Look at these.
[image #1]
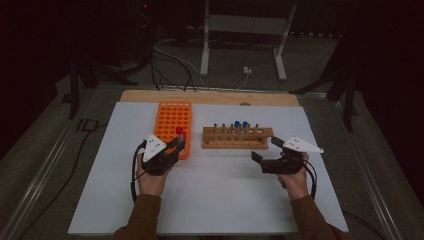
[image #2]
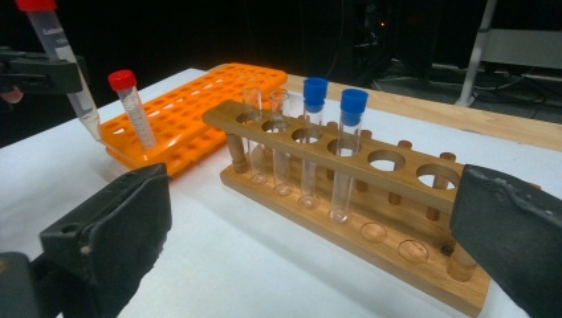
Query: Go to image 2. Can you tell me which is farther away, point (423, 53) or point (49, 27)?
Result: My answer is point (423, 53).
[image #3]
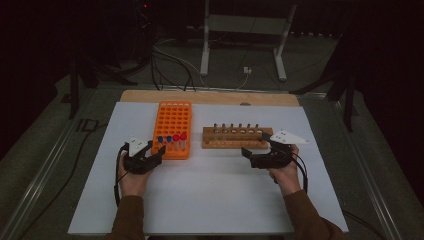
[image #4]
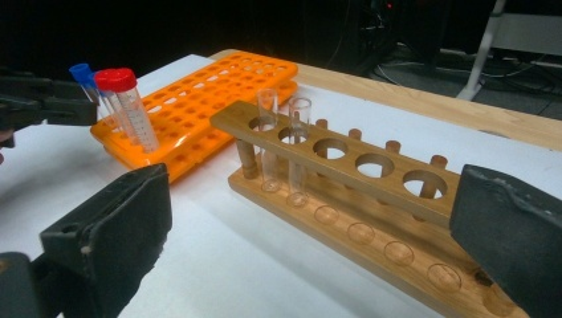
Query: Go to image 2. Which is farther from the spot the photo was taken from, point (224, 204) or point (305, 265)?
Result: Point (224, 204) lies farther out.
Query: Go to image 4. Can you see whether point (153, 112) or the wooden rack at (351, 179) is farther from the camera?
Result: Looks like point (153, 112).
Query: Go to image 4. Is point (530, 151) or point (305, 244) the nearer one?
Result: Point (305, 244) is closest.
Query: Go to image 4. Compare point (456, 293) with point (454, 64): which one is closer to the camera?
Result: Going with point (456, 293).
